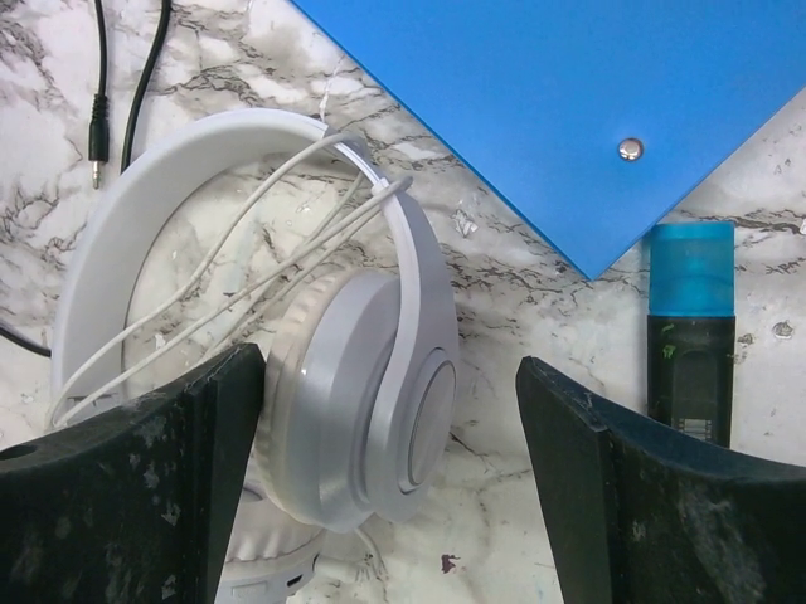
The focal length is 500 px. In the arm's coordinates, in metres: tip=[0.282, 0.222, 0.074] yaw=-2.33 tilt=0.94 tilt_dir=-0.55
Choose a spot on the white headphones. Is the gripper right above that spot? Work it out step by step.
White headphones: at (367, 379)
Going straight down, the gripper lands at: (387, 370)
Error right in the picture ≈ -0.001 m
Error up in the picture ≈ -0.001 m
Picture right, in the arm's axes = (cos(yaw), sin(yaw)) = (cos(-2.33), sin(-2.33)) = (-0.688, -0.725)
Picture up, in the arm's axes = (-sin(yaw), cos(yaw)) = (0.725, -0.688)
Move = error right * picture right + error up * picture up = -0.001 * (-0.688, -0.725) + (-0.001) * (0.725, -0.688) = (0.000, 0.001) m
Goal = tip + move = (0.282, 0.222) + (0.000, 0.001) = (0.282, 0.223) m
Distance to move = sqrt(0.000^2 + 0.001^2) = 0.001 m
Lined up (within 0.02 m)? 0.001 < 0.02, so yes
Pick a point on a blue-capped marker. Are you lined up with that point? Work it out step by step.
Blue-capped marker: at (692, 327)
Going straight down, the gripper lands at: (387, 370)
Error right in the picture ≈ 0.094 m
Error up in the picture ≈ 0.012 m
Picture right, in the arm's axes = (cos(yaw), sin(yaw)) = (cos(-2.33), sin(-2.33)) = (-0.688, -0.725)
Picture up, in the arm's axes = (-sin(yaw), cos(yaw)) = (0.725, -0.688)
Move = error right * picture right + error up * picture up = 0.094 * (-0.688, -0.725) + 0.012 * (0.725, -0.688) = (-0.056, -0.076) m
Goal = tip + move = (0.282, 0.222) + (-0.056, -0.076) = (0.226, 0.146) m
Distance to move = sqrt((-0.056)^2 + (-0.076)^2) = 0.094 m
Lined up (within 0.02 m)? 0.094 >= 0.02, so no
